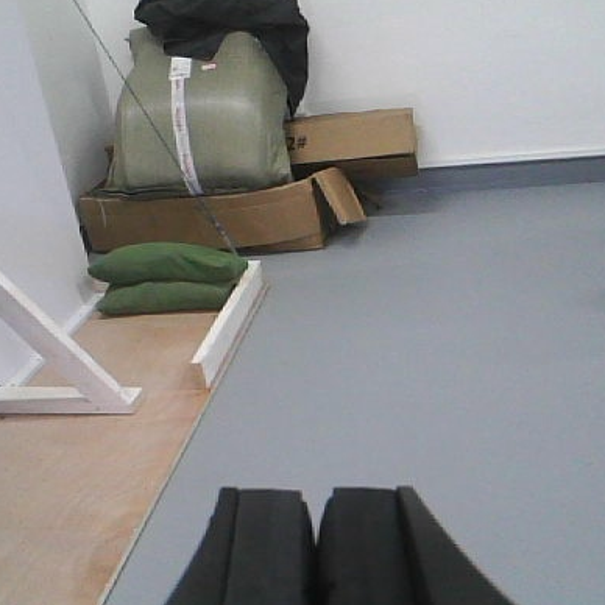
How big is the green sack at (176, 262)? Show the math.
Real size ~ 46.9 cm
Endpoints: (92, 265), (243, 260)
Size in the image = sqrt((243 - 92)**2 + (265 - 260)**2) = 151 px
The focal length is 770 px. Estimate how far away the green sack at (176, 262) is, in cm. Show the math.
Distance from the camera = focal length * real size / size in the image = 770 * 46.9 / 151 = 239.2 cm
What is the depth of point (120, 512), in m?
1.55
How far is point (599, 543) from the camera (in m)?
1.35
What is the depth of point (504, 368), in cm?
189.2
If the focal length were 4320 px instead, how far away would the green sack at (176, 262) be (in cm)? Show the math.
Distance from the camera = focal length * real size / size in the image = 4320 * 46.9 / 151 = 1341.8 cm
